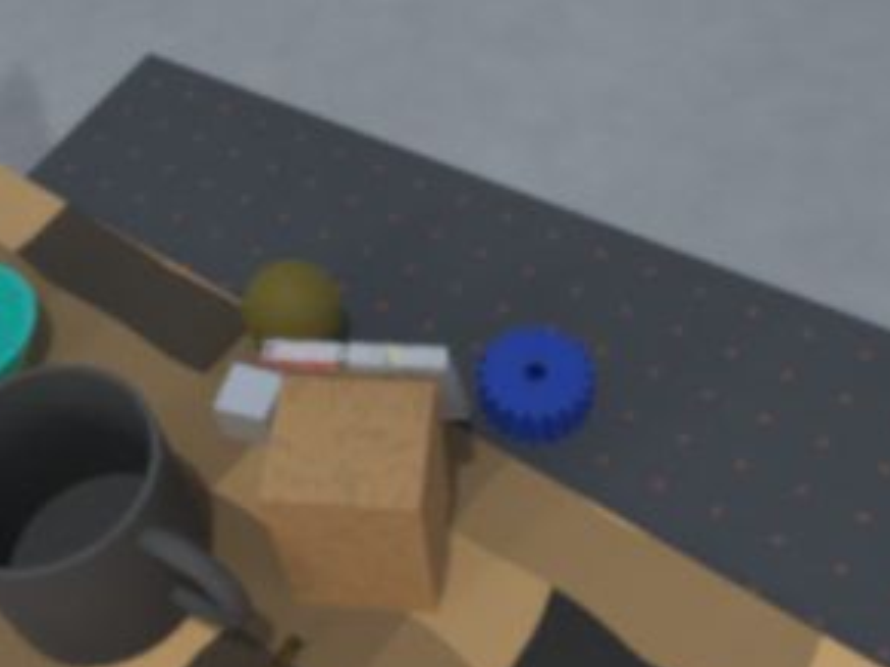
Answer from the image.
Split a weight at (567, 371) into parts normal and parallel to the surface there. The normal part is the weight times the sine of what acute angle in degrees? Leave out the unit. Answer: 89
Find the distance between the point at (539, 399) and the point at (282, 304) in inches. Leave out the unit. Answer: 4.4
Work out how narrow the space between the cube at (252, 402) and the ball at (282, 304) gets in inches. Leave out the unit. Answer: 0.4
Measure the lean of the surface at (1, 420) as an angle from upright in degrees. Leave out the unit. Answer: 0
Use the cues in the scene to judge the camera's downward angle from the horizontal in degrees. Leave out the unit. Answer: 54
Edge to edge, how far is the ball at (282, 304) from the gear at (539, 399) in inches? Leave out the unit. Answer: 2.4
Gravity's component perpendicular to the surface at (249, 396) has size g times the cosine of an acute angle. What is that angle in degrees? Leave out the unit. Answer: 1
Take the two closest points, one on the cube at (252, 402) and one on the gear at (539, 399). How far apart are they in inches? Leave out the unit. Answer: 3.1
